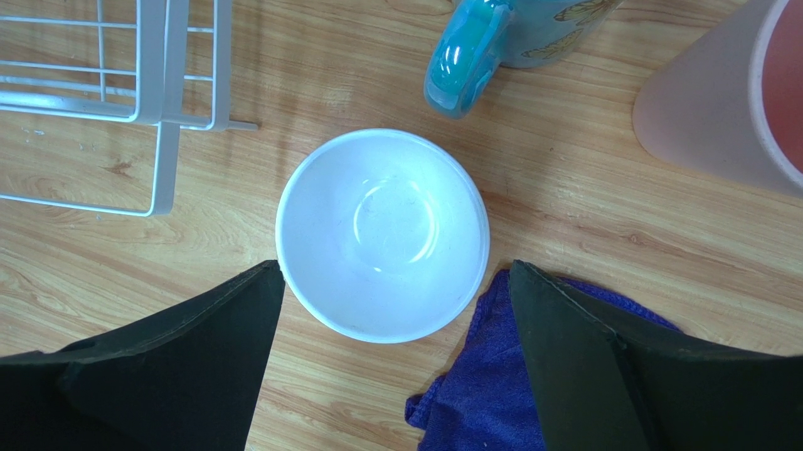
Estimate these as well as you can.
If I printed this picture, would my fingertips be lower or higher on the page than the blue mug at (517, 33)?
lower
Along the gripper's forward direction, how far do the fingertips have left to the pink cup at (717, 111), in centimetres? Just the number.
3.3
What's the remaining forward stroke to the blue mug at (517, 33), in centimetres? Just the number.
8.5
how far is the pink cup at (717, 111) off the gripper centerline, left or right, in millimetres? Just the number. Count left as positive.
-109
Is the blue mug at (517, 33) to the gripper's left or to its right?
right
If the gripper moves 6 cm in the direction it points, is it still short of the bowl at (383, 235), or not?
yes
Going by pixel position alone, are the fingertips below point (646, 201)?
yes
